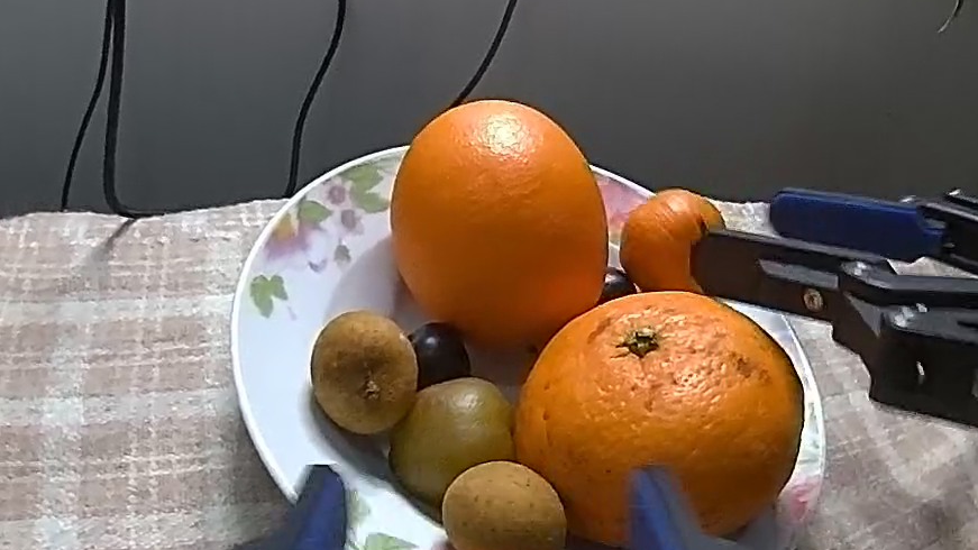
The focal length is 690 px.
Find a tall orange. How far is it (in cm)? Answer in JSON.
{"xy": [499, 221], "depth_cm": 17.9}
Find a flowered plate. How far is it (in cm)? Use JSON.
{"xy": [268, 345], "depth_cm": 16.9}
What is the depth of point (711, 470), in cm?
14.0
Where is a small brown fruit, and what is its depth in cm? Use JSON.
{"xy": [504, 519], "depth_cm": 14.1}
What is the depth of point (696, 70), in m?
0.43
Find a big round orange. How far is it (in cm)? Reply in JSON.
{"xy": [658, 418], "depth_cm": 14.3}
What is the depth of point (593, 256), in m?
0.20
